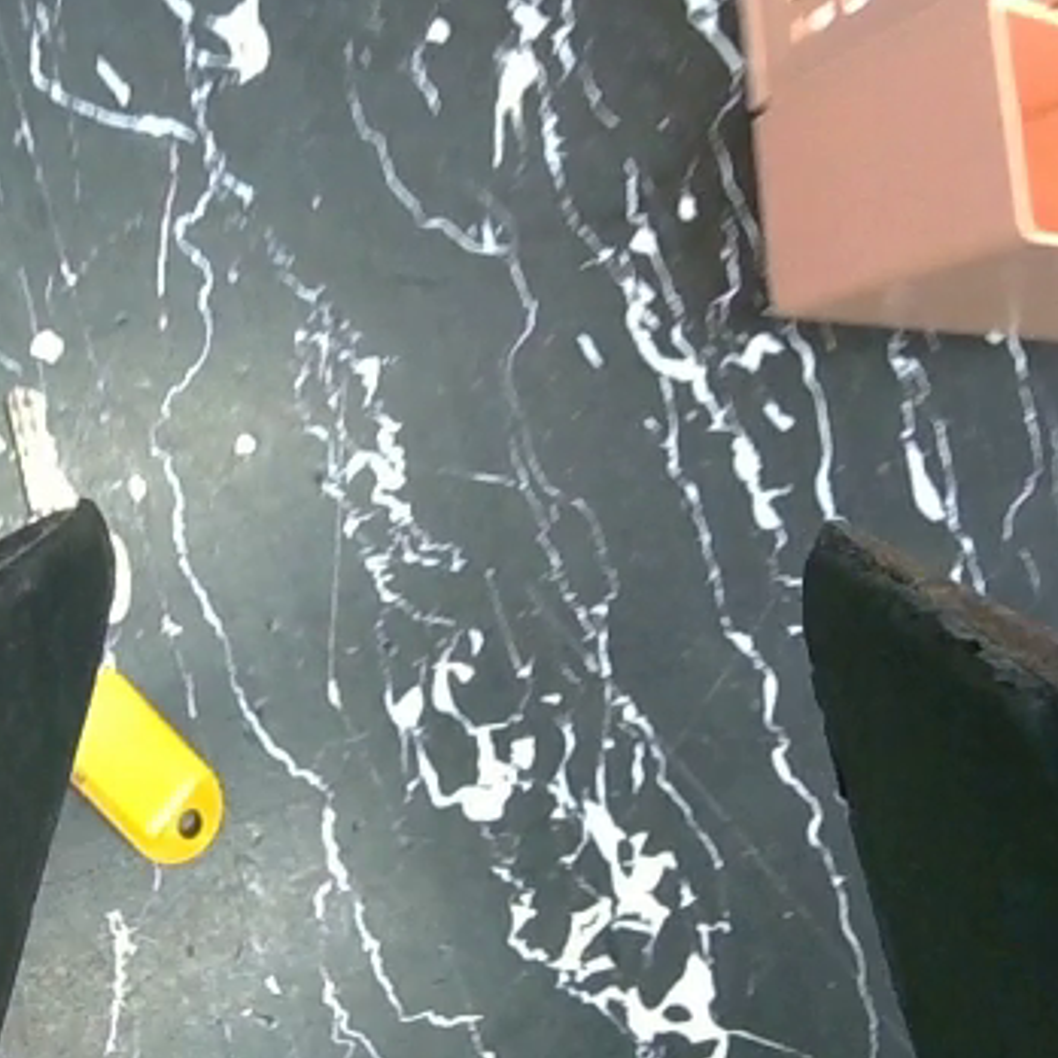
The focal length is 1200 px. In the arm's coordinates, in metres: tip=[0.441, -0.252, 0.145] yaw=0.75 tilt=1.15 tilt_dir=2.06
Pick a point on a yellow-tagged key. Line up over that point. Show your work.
Yellow-tagged key: pixel (138, 770)
Going straight down, the gripper lands at: (154, 585)
Error right in the image ≈ -0.003 m
Error up in the image ≈ -0.038 m
Image right, in the arm's axes = (cos(yaw), sin(yaw)) = (cos(0.75), sin(0.75)) = (0.732, 0.682)
Image up, in the arm's axes = (-sin(yaw), cos(yaw)) = (-0.682, 0.732)
Move = error right * image right + error up * image up = -0.003 * (0.732, 0.682) + (-0.038) * (-0.682, 0.732) = (0.024, -0.030) m
Goal = tip + move = (0.441, -0.252) + (0.024, -0.030) = (0.465, -0.282) m
Length of the move = sqrt(0.024^2 + (-0.030)^2) = 0.038 m
Lined up before moving (within 0.02 m)? 0.038 >= 0.02, so no
